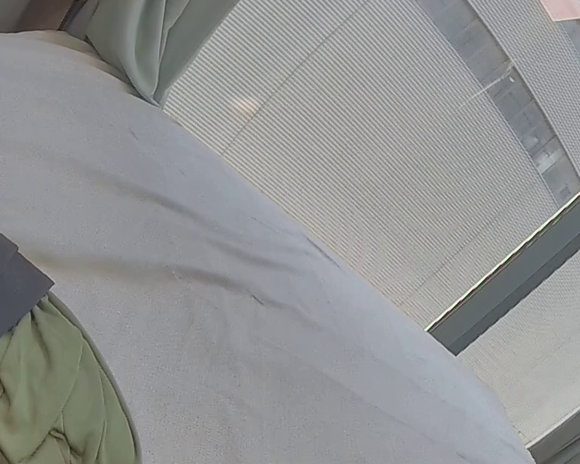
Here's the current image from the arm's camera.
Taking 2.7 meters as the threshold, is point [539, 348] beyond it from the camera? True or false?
False.
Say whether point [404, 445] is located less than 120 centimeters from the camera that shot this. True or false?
True.
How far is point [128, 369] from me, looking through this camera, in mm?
297 millimeters.
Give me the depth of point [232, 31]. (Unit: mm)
1080 millimeters.
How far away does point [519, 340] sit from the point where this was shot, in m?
1.391 meters.
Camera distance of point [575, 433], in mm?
1384 millimeters.
